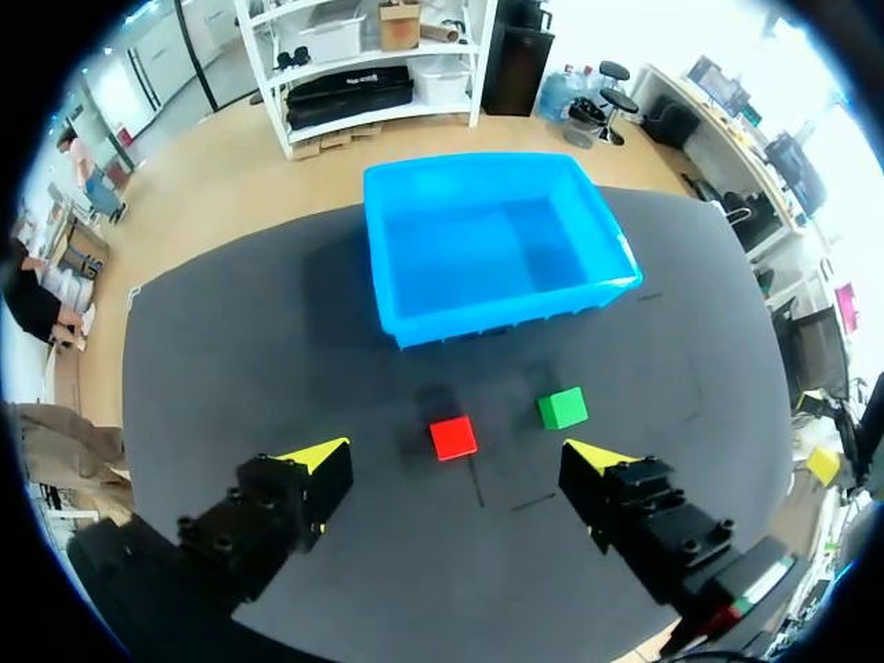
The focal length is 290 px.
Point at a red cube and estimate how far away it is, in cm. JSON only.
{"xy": [452, 435], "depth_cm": 21.1}
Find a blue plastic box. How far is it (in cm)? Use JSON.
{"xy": [486, 242], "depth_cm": 29.3}
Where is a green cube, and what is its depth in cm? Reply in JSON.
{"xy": [562, 408], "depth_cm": 22.3}
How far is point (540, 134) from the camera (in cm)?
145.6
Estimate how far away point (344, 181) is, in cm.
121.1
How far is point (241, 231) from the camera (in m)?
1.092
